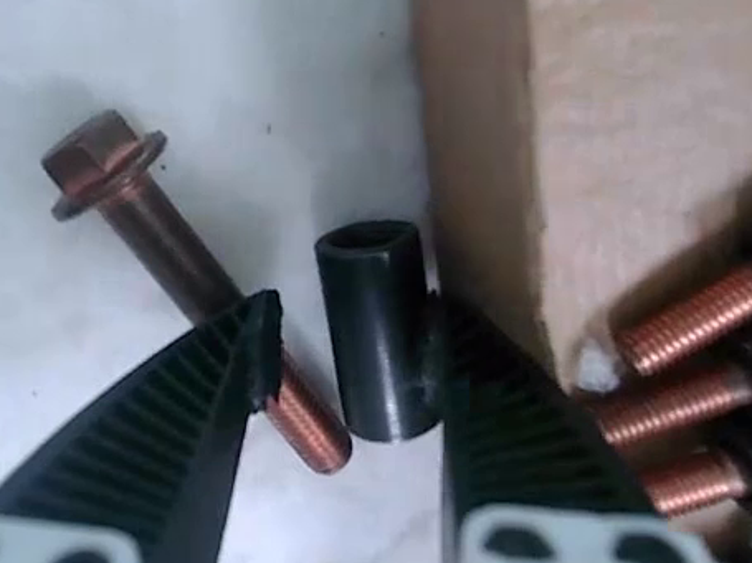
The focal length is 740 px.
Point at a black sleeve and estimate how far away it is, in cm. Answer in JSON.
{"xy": [377, 331], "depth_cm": 13.8}
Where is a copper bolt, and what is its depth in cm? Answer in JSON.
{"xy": [180, 253], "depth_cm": 13.5}
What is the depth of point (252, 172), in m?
0.139
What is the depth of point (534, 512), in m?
0.082
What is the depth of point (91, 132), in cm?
12.5
